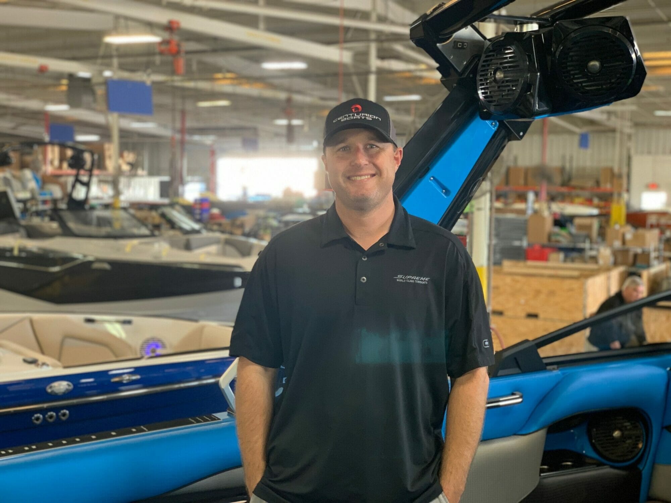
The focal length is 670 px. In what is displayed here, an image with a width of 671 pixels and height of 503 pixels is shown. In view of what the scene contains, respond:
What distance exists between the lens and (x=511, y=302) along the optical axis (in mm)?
6977

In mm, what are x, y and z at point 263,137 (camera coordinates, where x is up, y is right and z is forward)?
(6222, -3919, 36438)

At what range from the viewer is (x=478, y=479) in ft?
7.25

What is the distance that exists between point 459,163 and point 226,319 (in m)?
4.03

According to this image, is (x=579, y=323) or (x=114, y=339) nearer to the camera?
(x=579, y=323)

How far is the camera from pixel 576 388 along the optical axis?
245 cm

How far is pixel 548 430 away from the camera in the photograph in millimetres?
2734

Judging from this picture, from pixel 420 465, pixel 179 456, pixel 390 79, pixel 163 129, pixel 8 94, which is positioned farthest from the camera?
pixel 163 129

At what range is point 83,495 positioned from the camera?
1.78 metres

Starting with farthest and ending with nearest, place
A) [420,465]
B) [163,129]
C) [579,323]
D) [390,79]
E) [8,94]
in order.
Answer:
[163,129]
[8,94]
[390,79]
[579,323]
[420,465]

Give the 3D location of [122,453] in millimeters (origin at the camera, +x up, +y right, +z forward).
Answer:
(-561, -592, 1856)

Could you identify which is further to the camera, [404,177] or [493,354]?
[404,177]

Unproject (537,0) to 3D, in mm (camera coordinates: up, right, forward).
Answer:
(2202, 1770, 5859)

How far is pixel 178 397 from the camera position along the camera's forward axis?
9.64ft

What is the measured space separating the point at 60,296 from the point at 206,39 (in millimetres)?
10626

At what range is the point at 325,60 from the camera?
17.2 metres

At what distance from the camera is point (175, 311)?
584cm

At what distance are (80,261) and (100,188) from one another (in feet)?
71.4

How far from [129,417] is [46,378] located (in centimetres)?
39

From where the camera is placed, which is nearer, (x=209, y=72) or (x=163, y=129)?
(x=209, y=72)

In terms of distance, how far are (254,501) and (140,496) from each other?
491 millimetres

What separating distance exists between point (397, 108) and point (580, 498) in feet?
77.7

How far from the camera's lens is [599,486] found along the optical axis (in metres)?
2.62
